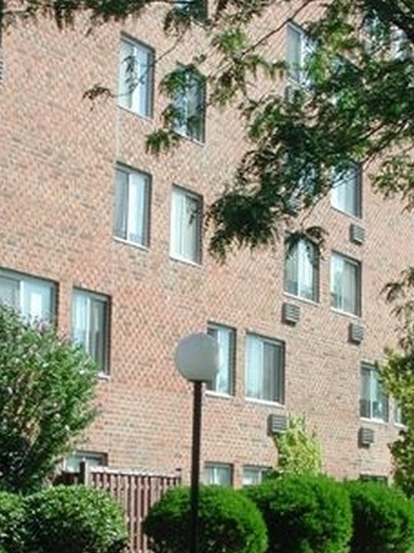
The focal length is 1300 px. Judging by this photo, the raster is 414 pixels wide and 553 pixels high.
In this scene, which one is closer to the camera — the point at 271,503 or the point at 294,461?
the point at 271,503

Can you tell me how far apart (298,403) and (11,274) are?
10252mm

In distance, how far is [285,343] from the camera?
2962 cm

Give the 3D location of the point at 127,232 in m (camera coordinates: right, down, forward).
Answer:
(-1.52, -0.84, 24.77)

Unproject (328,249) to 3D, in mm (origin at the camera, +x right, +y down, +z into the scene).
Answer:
(2923, -636, 31122)

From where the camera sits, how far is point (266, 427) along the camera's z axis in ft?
93.0

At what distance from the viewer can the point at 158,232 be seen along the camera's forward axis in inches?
1004

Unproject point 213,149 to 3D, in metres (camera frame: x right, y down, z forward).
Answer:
(0.13, -2.68, 27.45)

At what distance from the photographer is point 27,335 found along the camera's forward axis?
65.4 feet

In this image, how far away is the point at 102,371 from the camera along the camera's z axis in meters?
23.7

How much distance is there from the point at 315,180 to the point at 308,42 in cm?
254

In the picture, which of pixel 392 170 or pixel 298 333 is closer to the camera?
pixel 392 170

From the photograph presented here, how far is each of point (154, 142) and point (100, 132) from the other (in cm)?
1231

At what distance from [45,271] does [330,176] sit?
11.7m

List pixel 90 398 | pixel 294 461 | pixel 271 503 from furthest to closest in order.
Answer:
pixel 294 461
pixel 90 398
pixel 271 503

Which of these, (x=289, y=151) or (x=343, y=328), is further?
(x=343, y=328)

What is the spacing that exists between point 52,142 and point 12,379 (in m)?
5.03

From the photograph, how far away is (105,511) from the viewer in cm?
1622

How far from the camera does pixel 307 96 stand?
489 inches

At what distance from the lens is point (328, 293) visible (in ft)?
104

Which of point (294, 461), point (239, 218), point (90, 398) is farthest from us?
point (294, 461)

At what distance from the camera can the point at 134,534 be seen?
20742 mm

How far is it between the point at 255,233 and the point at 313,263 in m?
0.84
